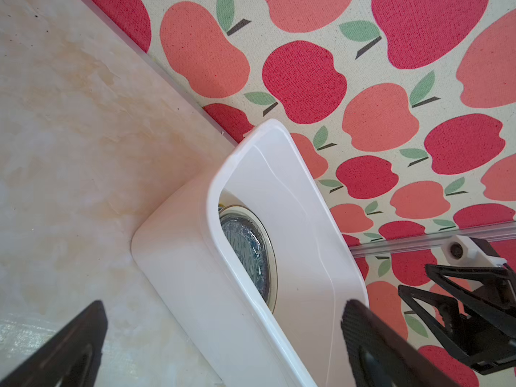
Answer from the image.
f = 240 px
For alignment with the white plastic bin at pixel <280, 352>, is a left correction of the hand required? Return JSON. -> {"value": false}
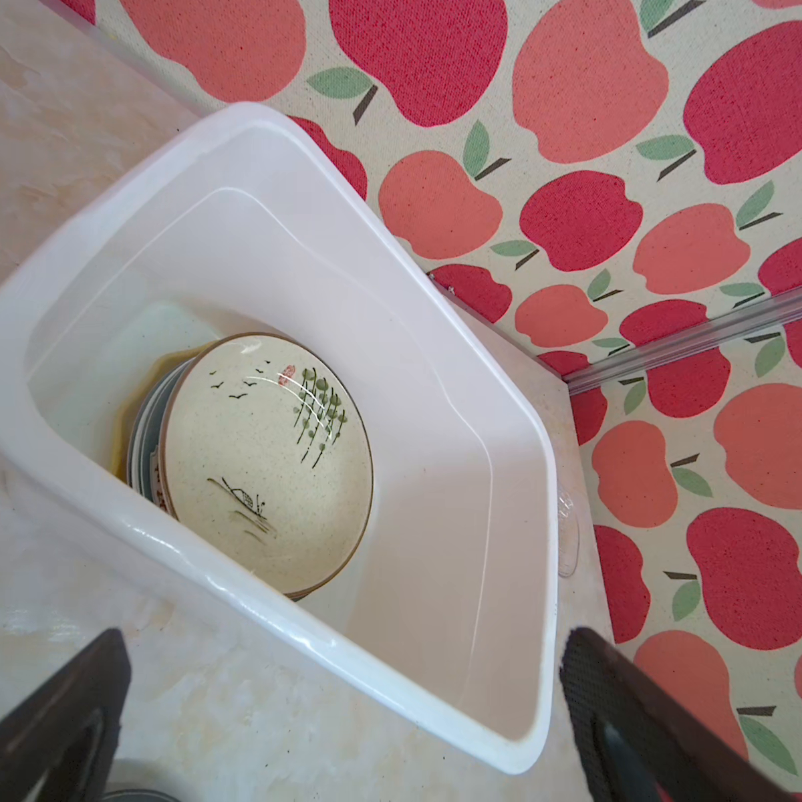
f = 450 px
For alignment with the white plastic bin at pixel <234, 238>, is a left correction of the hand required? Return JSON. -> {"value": true}
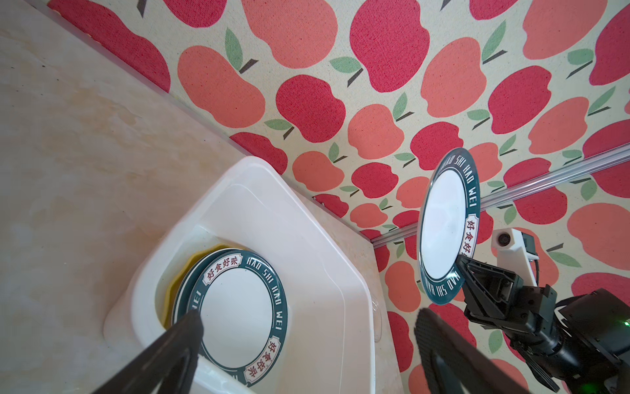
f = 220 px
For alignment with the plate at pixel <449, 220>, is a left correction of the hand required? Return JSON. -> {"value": false}
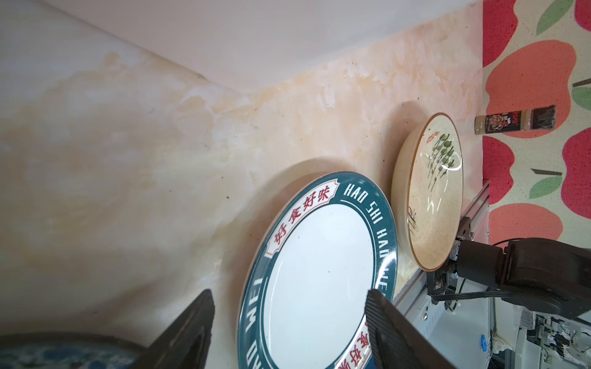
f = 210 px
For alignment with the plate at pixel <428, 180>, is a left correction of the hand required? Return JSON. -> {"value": false}
